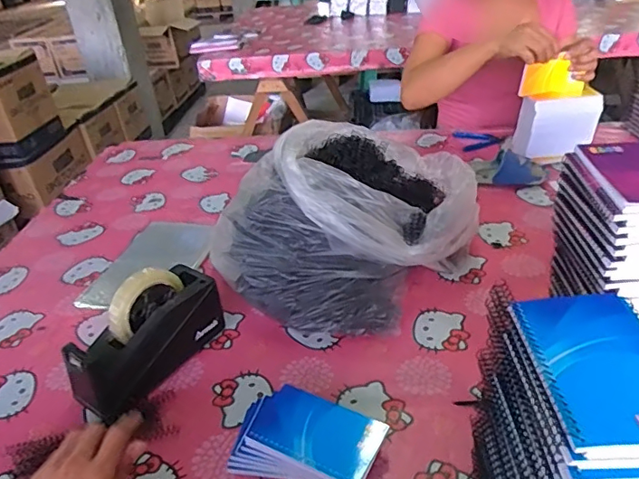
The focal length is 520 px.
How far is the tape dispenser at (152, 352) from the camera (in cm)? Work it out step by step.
Edges: (74, 398), (212, 277)
Actual span ≈ 23.6 cm
Span in the image = √((212 - 74)² + (398 - 277)²) = 184 px
Depth = focal length · actual span / span in the image = 520 · 23.6 / 184 = 66.7 cm
